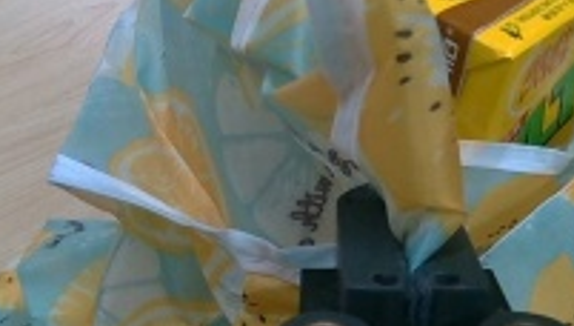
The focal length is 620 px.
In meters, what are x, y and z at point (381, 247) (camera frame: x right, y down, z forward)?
(0.014, 0.012, 0.089)

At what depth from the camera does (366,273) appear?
3.22 inches

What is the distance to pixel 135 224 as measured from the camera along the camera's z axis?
0.15 m

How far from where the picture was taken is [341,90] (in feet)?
0.31

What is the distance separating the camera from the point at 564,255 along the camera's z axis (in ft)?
0.44

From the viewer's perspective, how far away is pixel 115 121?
145 mm

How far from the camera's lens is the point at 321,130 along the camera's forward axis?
0.347ft

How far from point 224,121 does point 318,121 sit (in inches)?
1.18

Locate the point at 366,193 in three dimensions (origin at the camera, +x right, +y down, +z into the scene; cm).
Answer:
(1.4, 0.5, 11.0)

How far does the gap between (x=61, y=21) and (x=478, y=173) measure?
0.860 ft

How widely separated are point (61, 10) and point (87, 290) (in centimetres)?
20.8

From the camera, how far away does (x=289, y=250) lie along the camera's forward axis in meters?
0.12

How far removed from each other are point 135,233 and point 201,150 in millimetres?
37

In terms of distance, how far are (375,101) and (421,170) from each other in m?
0.01

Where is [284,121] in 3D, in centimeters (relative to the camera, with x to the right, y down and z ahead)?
(0.0, -0.8, 11.8)

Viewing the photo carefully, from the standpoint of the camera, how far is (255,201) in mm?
132

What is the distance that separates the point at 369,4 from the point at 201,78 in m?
0.05

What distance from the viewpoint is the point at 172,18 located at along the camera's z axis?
0.14 m
